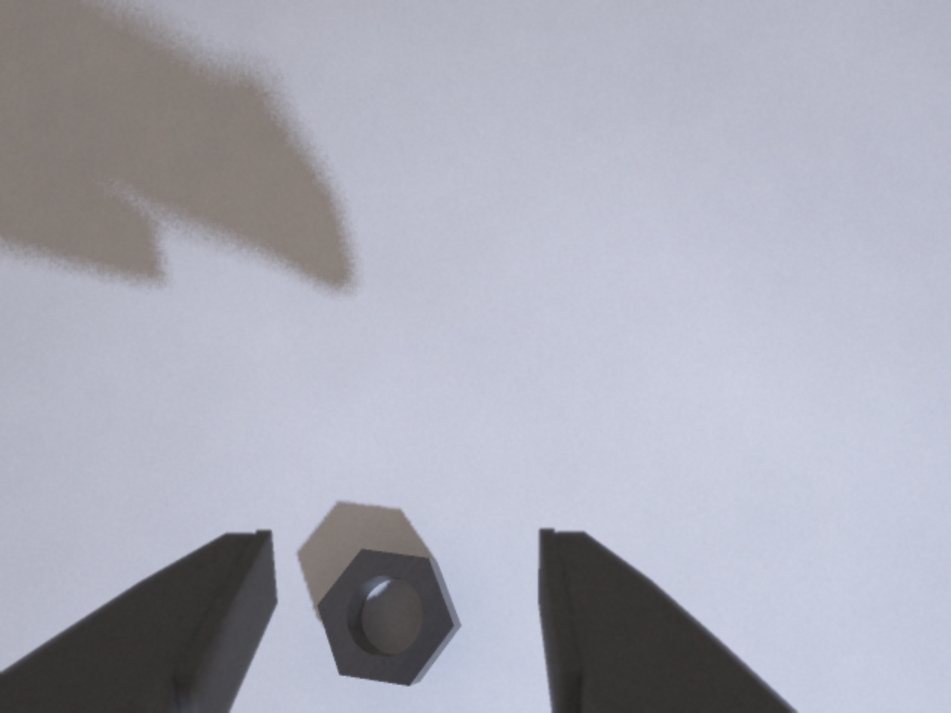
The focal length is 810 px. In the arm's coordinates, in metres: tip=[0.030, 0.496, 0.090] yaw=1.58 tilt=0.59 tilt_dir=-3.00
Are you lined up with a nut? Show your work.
Nut: at (349, 620)
Where the gripper would land: (471, 590)
Gap right in the image ≈ -0.025 m
Gap up in the image ≈ -0.007 m
Image right, in the arm's axes = (cos(yaw), sin(yaw)) = (cos(1.58), sin(1.58)) = (-0.009, 1.000)
Image up, in the arm's axes = (-sin(yaw), cos(yaw)) = (-1.000, -0.009)
Move = gap right × image right + gap up × image up = -0.025 × (-0.009, 1.000) + (-0.007) × (-1.000, -0.009) = (0.007, -0.025) m
New position = tip + move = (0.030, 0.496) + (0.007, -0.025) = (0.037, 0.471) m
Distance to move = √(0.007² + (-0.025)²) = 0.026 m
Lined up (within 0.02 m)? 0.026 ≥ 0.02, so no
